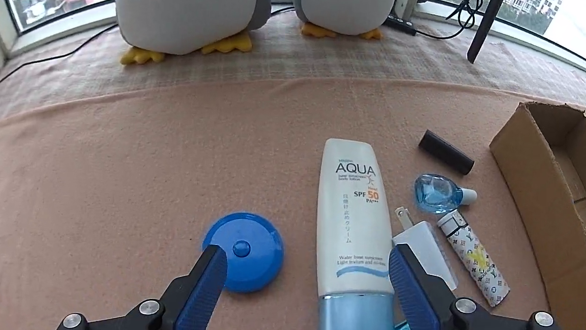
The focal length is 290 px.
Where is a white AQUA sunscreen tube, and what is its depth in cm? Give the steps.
Location: (354, 232)
Endpoints: (316, 245), (392, 243)
Size in the image = √((392 - 316)² + (245 - 243)²) = 76 px
Physical size ≈ 4.5 cm
Depth = focal length × physical size / size in the image = 290 × 4.5 / 76 = 17.2 cm
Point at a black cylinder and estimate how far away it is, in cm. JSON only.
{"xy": [445, 152], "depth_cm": 22.4}
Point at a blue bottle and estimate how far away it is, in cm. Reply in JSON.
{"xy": [437, 193], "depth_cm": 19.6}
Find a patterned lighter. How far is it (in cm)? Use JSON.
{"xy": [475, 259], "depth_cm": 17.6}
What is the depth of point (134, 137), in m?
0.209
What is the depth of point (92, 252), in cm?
15.5
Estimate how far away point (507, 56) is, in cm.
39.2
